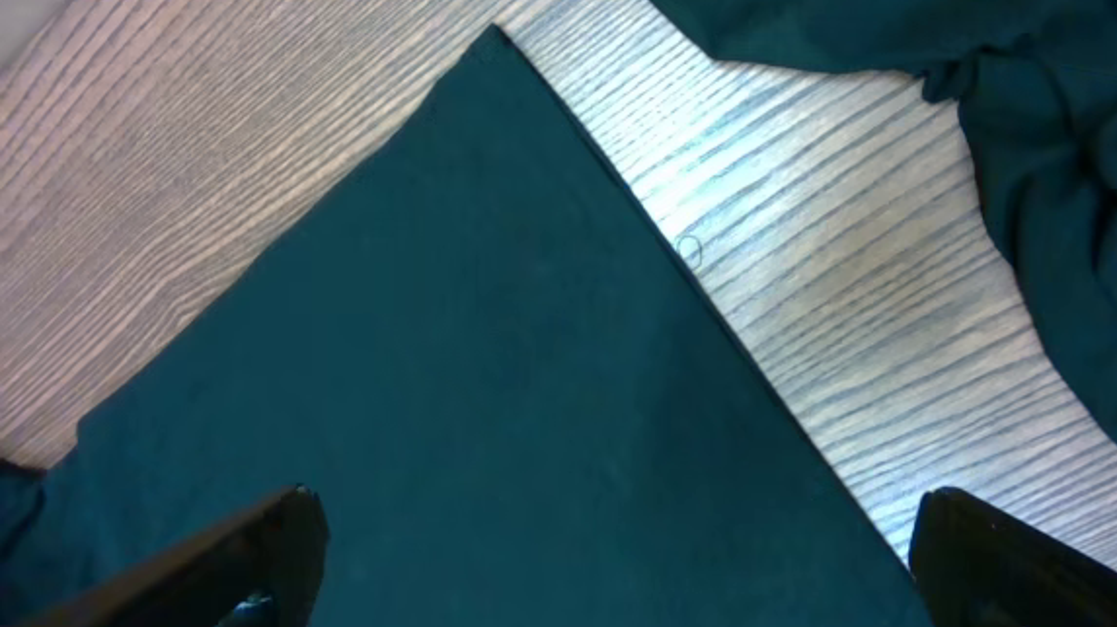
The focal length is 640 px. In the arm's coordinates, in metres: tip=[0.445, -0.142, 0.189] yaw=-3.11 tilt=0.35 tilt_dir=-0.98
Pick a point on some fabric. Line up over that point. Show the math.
Fabric: at (1077, 34)
Going straight down, the gripper lands at: (702, 311)
Gap right in the picture ≈ 0.130 m
Gap up in the picture ≈ 0.106 m
Picture right, in the arm's axes = (cos(yaw), sin(yaw)) = (cos(-3.11), sin(-3.11)) = (-1.000, -0.032)
Picture up, in the arm's axes = (-sin(yaw), cos(yaw)) = (0.032, -1.000)
Move = gap right × picture right + gap up × picture up = 0.130 × (-1.000, -0.032) + 0.106 × (0.032, -1.000) = (-0.127, -0.110) m
Goal = tip + move = (0.445, -0.142) + (-0.127, -0.110) = (0.318, -0.252) m
Distance to move = √((-0.127)² + (-0.110)²) = 0.168 m
Lined up to begin with (within 0.02 m)? 0.168 ≥ 0.02, so no
